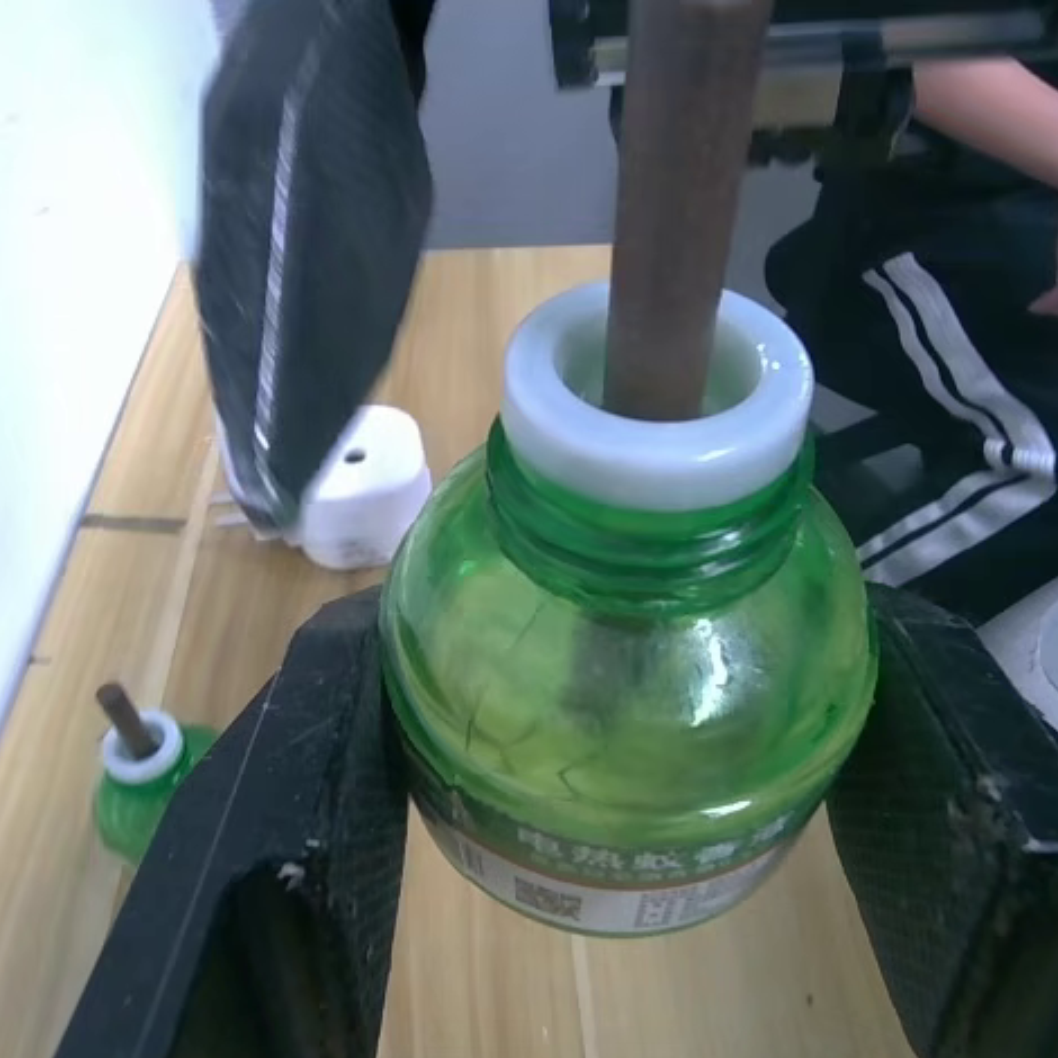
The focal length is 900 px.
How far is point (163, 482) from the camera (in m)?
0.411
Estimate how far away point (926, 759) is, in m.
0.067
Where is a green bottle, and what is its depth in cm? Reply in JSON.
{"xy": [629, 647], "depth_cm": 6.3}
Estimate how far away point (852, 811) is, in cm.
8.0
